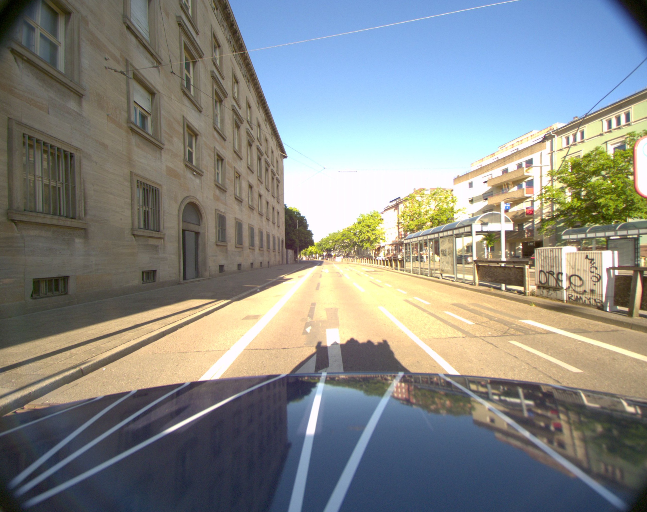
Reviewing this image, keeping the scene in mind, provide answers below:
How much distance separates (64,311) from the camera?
21.1 ft

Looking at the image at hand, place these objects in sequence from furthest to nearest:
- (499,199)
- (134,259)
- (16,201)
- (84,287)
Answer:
(499,199), (134,259), (84,287), (16,201)

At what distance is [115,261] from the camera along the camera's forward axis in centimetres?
803

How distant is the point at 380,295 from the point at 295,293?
3.82 m

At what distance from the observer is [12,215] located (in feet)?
17.6

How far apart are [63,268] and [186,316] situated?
3.76 metres

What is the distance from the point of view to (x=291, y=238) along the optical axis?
50585mm

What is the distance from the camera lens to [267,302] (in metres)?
8.55

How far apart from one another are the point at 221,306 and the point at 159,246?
5191 mm

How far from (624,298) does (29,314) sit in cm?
1377

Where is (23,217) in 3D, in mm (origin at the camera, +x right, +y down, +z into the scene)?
(-7651, -1032, 5770)

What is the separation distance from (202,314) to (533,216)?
39521mm

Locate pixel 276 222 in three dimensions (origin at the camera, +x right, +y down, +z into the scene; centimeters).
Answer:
(-723, -539, 3385)

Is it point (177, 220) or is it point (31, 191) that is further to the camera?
point (177, 220)

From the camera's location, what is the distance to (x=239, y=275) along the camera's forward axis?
18058mm

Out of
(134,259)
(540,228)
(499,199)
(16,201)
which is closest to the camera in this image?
(16,201)

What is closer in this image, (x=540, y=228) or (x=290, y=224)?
(x=540, y=228)

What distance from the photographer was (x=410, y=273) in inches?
664

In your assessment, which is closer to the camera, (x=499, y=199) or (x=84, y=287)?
(x=84, y=287)

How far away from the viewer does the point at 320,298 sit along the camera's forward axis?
9205 millimetres

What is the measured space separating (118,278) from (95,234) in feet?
5.55

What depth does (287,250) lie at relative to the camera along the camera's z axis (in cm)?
4855

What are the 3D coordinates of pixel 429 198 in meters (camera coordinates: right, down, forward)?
(18.85, -10.72, 40.79)
